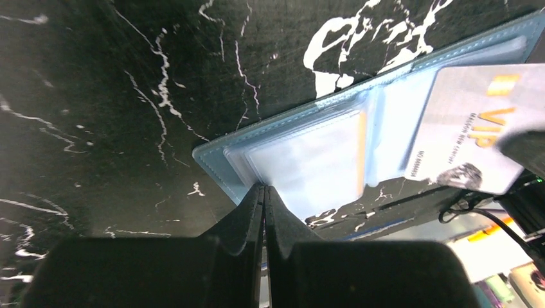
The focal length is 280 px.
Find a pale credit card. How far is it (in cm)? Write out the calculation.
Pixel: (485, 106)
Edge pixels: (424, 112), (528, 130)
Span in the image = √((528 − 424)² + (130 − 112)²) = 106 px
True span ≈ 4.8 cm
Depth = focal length × true span / span in the image = 280 × 4.8 / 106 = 12.7 cm
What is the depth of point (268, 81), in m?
0.10
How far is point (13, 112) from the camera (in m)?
0.08
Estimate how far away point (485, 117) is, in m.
0.13
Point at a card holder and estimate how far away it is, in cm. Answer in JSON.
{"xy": [396, 88], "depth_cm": 12.2}
